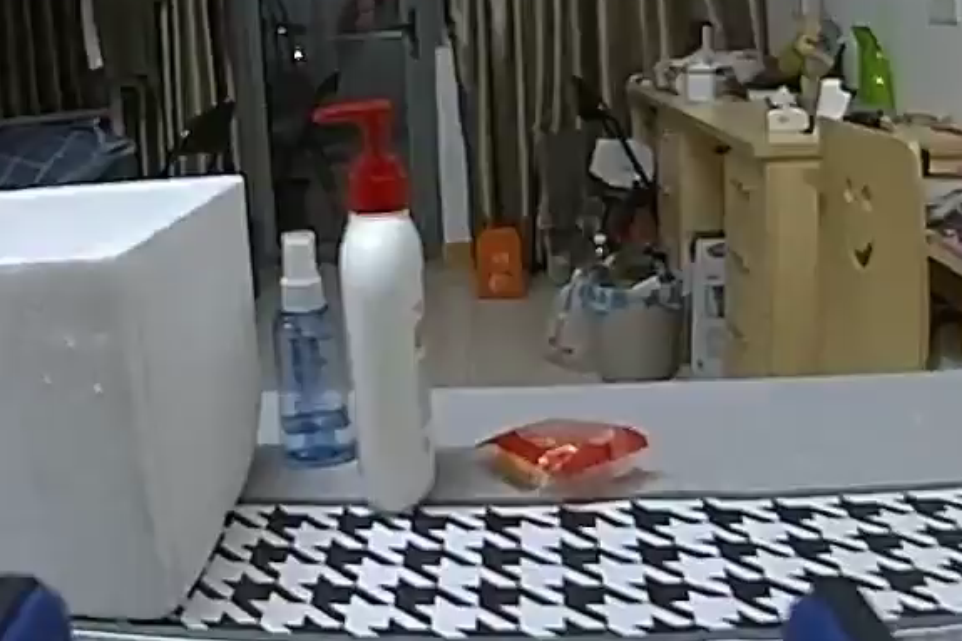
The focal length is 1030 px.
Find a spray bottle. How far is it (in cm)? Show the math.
Location: (380, 255)
Endpoints: (360, 101), (406, 507)
Size in pixels = sqrt((406 - 360)**2 + (507 - 101)**2) = 409 px
Real size ~ 19.8 cm
Distance from the camera = focal length * real size / size in pixels = 1030 * 19.8 / 409 = 49.9 cm
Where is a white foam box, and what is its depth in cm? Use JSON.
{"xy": [35, 384], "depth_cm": 38.2}
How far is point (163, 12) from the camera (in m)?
3.832
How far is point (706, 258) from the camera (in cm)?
265.6
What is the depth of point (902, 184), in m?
1.090
